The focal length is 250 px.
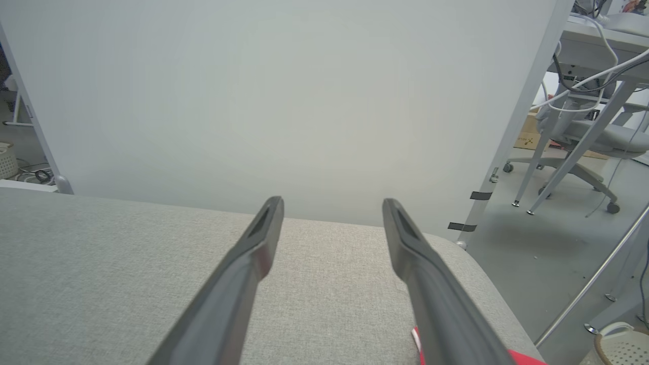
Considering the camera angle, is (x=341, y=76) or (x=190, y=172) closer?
(x=341, y=76)

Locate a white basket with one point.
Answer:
[620,347]

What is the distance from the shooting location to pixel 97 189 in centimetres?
74.2

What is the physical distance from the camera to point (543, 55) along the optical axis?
43.1 cm

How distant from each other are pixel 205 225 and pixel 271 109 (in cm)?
28.3

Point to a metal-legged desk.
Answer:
(598, 45)

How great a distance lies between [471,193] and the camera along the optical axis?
0.58 metres

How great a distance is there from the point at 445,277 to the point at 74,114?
2.999 ft

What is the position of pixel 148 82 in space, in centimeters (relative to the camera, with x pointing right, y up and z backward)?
(-40.4, 22.8, -56.2)

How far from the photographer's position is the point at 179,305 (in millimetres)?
273

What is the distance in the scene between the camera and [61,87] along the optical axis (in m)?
0.60

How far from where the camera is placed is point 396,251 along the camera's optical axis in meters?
0.08

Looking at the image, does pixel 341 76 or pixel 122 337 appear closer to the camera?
pixel 122 337

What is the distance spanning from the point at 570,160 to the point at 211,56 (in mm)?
1743

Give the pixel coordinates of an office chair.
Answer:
(615, 137)

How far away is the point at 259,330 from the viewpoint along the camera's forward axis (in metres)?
0.26

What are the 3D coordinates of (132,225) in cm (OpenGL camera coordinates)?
(-30.4, -7.1, -38.9)

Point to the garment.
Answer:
[522, 358]

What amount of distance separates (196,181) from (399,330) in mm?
608

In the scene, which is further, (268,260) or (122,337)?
(122,337)

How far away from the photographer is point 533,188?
5.597ft
